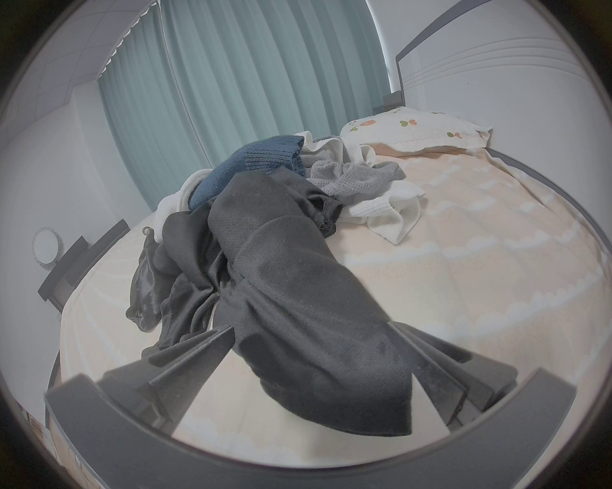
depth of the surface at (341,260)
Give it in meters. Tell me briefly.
The distance from the camera to the surface at (341,260) is 0.156 meters.
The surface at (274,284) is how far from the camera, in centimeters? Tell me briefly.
The surface at (274,284) sits 9.8 centimeters from the camera.
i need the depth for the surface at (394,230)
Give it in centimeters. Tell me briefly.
In this image, the depth of the surface at (394,230) is roughly 14.7 centimeters.
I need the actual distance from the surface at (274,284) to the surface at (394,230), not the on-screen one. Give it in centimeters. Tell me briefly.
The distance of the surface at (274,284) from the surface at (394,230) is about 12.3 centimeters.
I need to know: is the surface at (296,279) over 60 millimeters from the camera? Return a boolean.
true
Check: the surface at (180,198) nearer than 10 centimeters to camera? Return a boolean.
false
